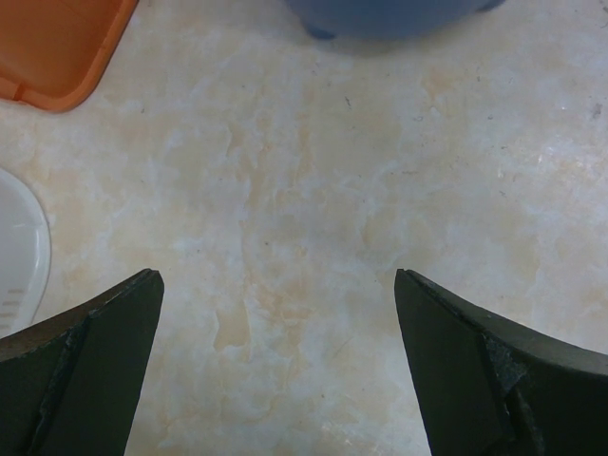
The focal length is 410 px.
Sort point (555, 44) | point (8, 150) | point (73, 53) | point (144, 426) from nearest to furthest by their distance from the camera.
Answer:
point (555, 44), point (144, 426), point (73, 53), point (8, 150)

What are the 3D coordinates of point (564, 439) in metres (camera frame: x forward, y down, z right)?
(0.066, 0.033, 0.040)

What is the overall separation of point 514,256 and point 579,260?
0.036 m

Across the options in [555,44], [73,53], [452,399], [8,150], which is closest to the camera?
[452,399]

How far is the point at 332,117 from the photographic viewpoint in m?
0.310

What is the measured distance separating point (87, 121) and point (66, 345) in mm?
343

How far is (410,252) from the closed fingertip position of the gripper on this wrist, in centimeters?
16.0

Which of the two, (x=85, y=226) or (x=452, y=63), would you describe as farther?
(x=85, y=226)

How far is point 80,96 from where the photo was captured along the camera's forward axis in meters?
0.362

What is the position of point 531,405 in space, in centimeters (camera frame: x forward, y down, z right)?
(7.3, 3.0, 3.9)

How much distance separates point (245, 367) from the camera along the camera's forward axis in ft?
0.994

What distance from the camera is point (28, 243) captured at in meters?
0.348

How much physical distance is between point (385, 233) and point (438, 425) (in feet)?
0.613

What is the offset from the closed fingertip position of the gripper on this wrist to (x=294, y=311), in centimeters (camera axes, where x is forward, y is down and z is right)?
(15.1, 4.1, 0.2)

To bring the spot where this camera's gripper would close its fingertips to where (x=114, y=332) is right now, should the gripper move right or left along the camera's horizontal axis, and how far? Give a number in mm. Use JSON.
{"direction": "left", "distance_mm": 39}

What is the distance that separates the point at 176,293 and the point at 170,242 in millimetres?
41

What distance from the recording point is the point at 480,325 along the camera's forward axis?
0.312 ft

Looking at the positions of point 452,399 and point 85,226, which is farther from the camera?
point 85,226

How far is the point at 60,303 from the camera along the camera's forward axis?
13.67 inches

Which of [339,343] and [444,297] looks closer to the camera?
[444,297]

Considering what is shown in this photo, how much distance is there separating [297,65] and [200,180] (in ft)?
0.390

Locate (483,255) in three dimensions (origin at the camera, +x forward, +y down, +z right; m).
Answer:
(0.276, 0.018, 0.116)

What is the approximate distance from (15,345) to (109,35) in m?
0.369

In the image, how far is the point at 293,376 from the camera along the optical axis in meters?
0.295

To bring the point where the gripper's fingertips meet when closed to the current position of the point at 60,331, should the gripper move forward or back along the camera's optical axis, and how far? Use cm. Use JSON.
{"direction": "back", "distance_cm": 6.5}

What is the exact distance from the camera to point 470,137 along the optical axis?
0.286 metres

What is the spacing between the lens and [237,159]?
32.3 cm
